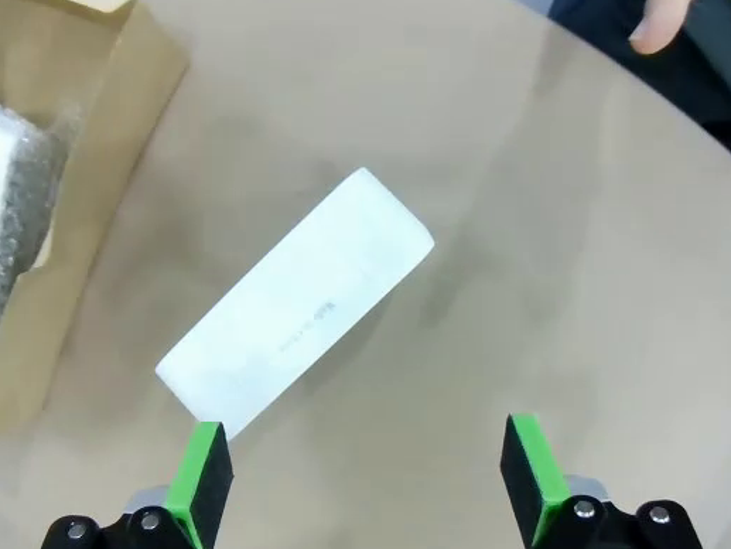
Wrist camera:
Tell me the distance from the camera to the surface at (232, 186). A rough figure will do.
28 cm.
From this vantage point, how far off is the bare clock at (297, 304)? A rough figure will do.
21 cm.
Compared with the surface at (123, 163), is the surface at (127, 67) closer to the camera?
Yes.
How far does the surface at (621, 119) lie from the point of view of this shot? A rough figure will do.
29 cm.
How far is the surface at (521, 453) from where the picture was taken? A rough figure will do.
12 cm.
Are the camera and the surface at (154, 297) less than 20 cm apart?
No.
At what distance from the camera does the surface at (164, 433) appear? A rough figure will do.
28 cm.
